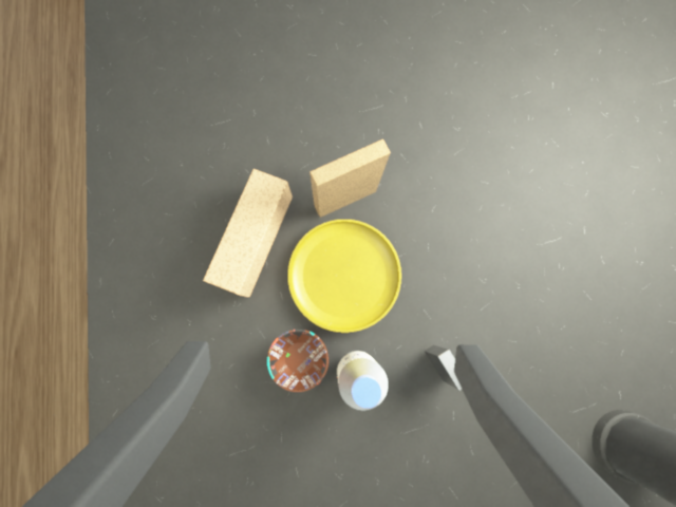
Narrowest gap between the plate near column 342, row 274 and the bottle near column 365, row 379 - 28 millimeters
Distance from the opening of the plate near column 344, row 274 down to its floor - 13 millimeters
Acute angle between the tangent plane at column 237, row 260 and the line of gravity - 90°
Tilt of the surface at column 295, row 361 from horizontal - 0°
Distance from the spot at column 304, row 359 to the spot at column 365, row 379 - 165 millimeters
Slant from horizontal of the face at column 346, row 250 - 0°
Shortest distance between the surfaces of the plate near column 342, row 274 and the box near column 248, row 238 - 36 millimeters
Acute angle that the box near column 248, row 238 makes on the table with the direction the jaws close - 69°
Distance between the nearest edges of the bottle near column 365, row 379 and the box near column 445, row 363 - 72 millimeters
